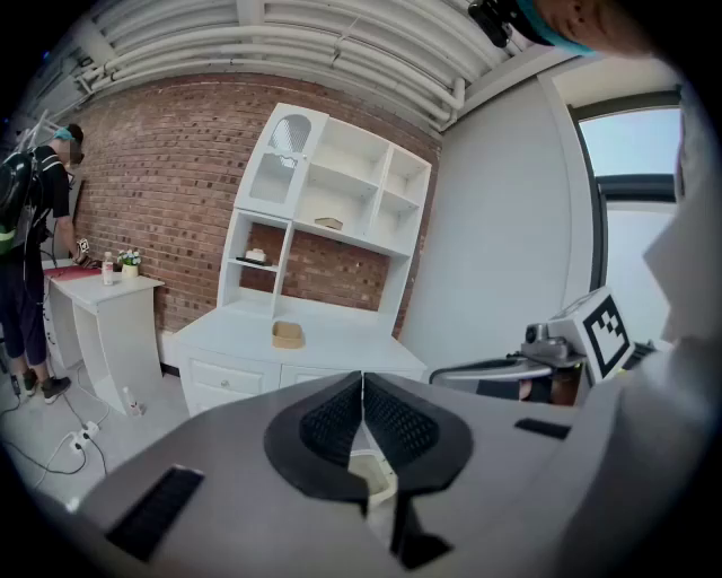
How much depth separates pixel (218, 239) from pixel (438, 246)? Give it in centimetres.
33.5cm
Identify whichever of pixel (498, 386) and pixel (376, 213) lies farther from the camera.
Pixel (376, 213)
Which one is deeper in the image, pixel (441, 167) or pixel (285, 202)?
Pixel (441, 167)
How far from the camera would you say pixel (442, 269) is? Give it in centimetres.
117.4cm
Estimate, in the real 3D scene, the distance from pixel (438, 246) to pixel (376, 213). Give it in centimetres.
63.5cm
